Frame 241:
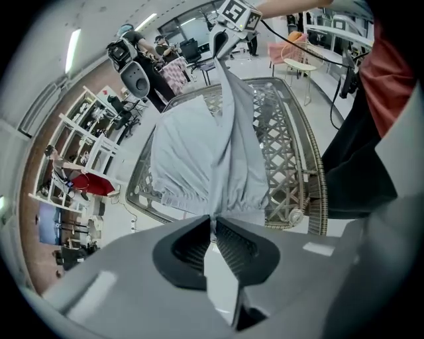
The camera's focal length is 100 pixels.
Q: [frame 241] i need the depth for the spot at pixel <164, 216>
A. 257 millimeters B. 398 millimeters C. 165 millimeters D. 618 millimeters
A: A
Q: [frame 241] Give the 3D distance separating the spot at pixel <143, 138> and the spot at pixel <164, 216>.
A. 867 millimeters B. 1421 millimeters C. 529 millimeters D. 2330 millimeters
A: D
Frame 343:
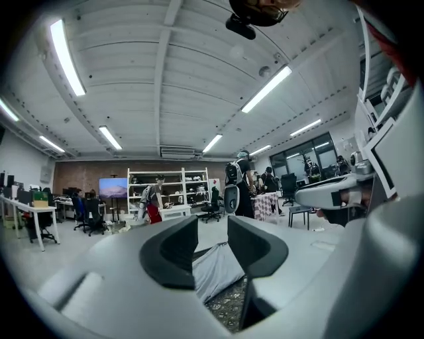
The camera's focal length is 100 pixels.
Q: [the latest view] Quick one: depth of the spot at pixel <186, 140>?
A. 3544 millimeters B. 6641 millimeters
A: A
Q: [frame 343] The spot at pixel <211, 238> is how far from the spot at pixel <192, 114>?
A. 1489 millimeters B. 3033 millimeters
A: B
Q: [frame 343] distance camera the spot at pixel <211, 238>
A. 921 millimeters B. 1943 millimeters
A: B
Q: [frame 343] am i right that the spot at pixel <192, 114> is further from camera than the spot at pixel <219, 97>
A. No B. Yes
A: B
